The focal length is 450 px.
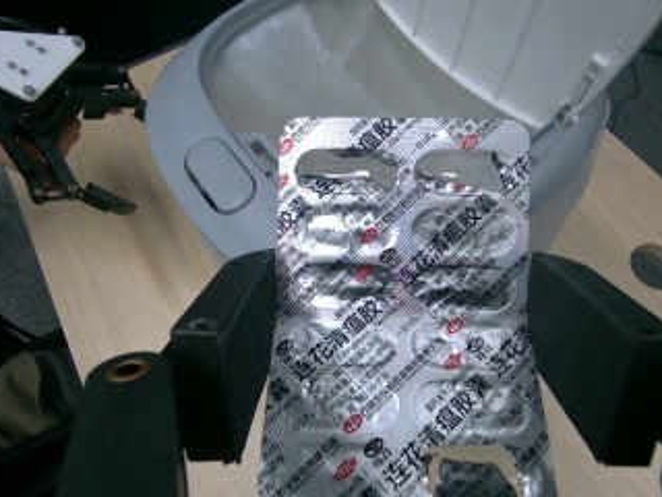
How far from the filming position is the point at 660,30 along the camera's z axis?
4.480ft

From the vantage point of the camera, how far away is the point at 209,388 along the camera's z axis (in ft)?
0.221

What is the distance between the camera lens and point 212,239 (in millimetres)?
189

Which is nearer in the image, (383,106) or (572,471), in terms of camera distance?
(383,106)

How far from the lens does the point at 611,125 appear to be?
4.031 feet

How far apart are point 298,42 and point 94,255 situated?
333mm

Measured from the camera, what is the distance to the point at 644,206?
442 millimetres

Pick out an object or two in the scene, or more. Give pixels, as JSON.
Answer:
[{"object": "silver blister pack", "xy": [402, 301]}]

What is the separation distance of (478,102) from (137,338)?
0.363 m

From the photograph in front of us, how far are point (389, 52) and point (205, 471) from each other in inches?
13.89

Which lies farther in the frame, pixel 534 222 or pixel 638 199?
pixel 638 199

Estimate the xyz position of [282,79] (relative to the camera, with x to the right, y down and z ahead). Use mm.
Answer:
(-29, -101, 270)

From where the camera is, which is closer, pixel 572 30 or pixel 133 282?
pixel 572 30

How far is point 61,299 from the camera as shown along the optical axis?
0.459 m

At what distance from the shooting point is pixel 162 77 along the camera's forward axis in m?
0.229

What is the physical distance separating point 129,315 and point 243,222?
308 millimetres

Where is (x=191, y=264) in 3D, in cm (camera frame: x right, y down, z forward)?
(-13.9, 1.5, 46.0)

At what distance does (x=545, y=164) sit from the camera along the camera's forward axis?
18.7 centimetres
